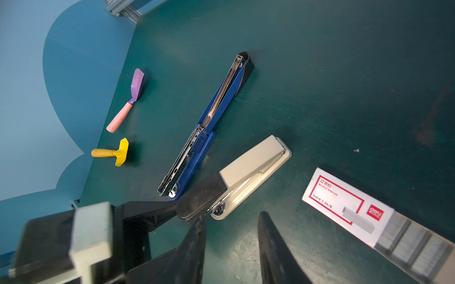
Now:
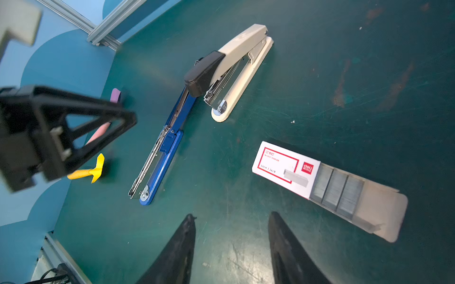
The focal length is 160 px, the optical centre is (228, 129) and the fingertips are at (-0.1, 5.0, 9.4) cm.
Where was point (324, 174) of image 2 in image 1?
[396, 223]
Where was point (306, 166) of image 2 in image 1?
[373, 209]
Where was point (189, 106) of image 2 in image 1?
[224, 107]
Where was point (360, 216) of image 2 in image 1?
out of view
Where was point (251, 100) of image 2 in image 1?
[302, 113]
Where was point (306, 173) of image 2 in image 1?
[372, 217]
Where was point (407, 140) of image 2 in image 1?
out of view
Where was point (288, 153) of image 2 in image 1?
[349, 189]
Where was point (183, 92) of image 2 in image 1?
[220, 91]
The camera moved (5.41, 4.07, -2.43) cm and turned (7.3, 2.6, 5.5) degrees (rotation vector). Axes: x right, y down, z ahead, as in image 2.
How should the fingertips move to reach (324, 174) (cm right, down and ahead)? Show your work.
In image 1: (396, 223)
Lens distortion: small
Corrected for the turn = (396, 223) rotated by (-7.3, -2.6, -5.5) degrees = (403, 230)
Disparity in x = 403 - 324 = 79 px
Pixels from centre = 403 - 228 = 175 px
Depth = (focal length × move right - pixels from centre × move ahead) / disparity = (160 × 5.41 - 175 × (-2.43)) / 79 = (865.6 - (-425.25)) / 79 = 1290.85 / 79 = 16.3 cm
Right of the camera ≈ 9.8 cm
Down from the camera ≈ 4.3 cm
Offset = (right, down, depth) - fingertips = (9.8, 4.3, 16.3) - (-0.1, 5.0, 9.4) = (9.9, -0.7, 6.9) cm
Between the fingers? no
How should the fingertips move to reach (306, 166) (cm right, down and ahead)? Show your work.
In image 1: (373, 209)
Lens distortion: small
Corrected for the turn = (373, 209) rotated by (-7.3, -2.6, -5.5) degrees = (378, 217)
Disparity in x = 378 - 306 = 72 px
Pixels from centre = 378 - 228 = 150 px
Depth = (focal length × move right - pixels from centre × move ahead) / disparity = (160 × 5.41 - 150 × (-2.43)) / 72 = (865.6 - (-364.5)) / 72 = 1230.1 / 72 = 17.1 cm
Right of the camera ≈ 8.3 cm
Down from the camera ≈ 3.7 cm
Offset = (right, down, depth) - fingertips = (8.3, 3.7, 17.1) - (-0.1, 5.0, 9.4) = (8.4, -1.3, 7.7) cm
Between the fingers? no
